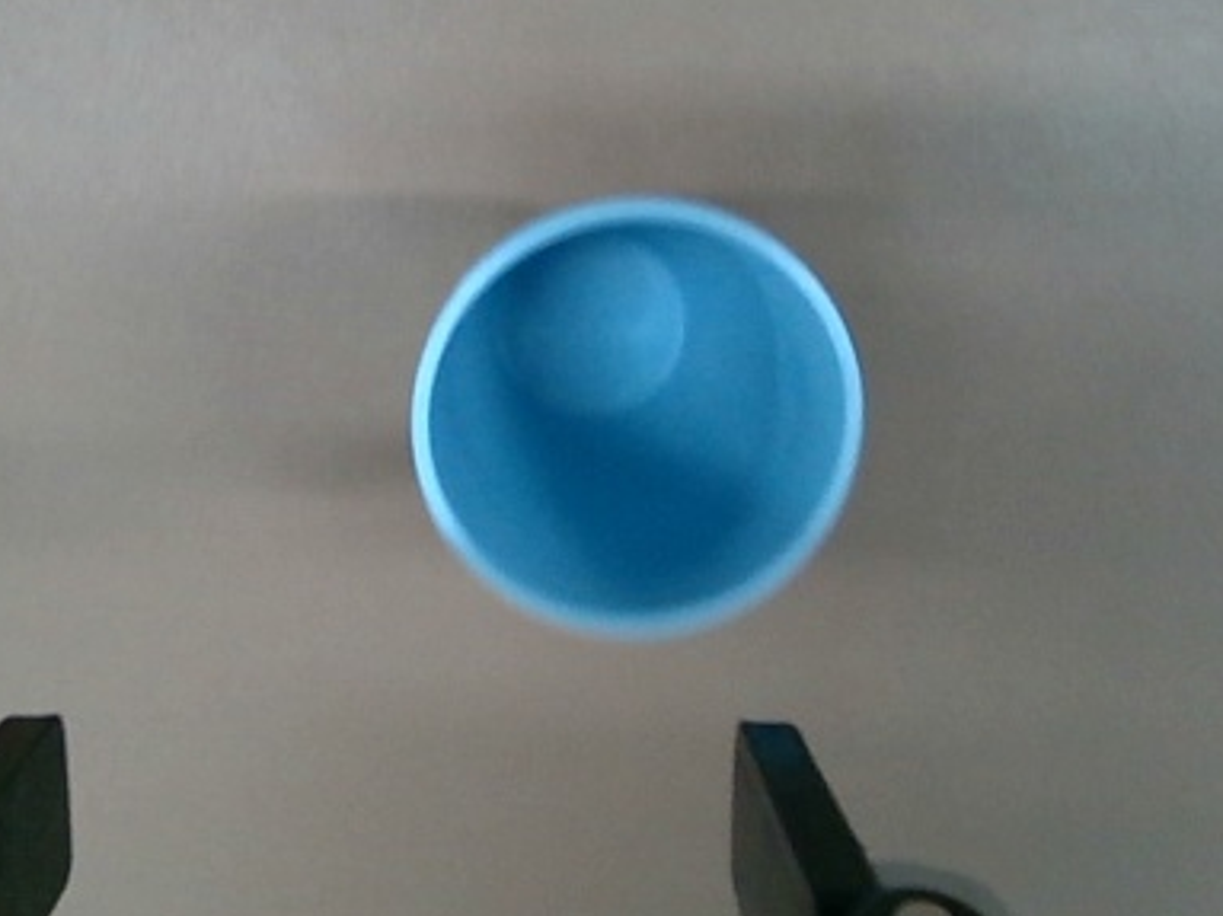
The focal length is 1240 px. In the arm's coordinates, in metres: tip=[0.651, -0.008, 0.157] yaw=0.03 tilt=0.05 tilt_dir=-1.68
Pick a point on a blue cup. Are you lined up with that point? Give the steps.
Blue cup: pixel (640, 384)
Where the gripper would land: (440, 501)
Error right in the image ~ 0.051 m
Error up in the image ~ 0.030 m
Image right, in the arm's axes = (cos(yaw), sin(yaw)) = (cos(0.03), sin(0.03)) = (1.000, 0.030)
Image up, in the arm's axes = (-sin(yaw), cos(yaw)) = (-0.030, 1.000)
Move = error right * image right + error up * image up = 0.051 * (1.000, 0.030) + 0.030 * (-0.030, 1.000) = (0.050, 0.032) m
Target = tip + move = (0.651, -0.008) + (0.050, 0.032) = (0.701, 0.024) m
Distance to move = sqrt(0.050**2 + 0.032**2) = 0.059 m
Lined up (within 0.02 m)? 0.059 >= 0.02, so no
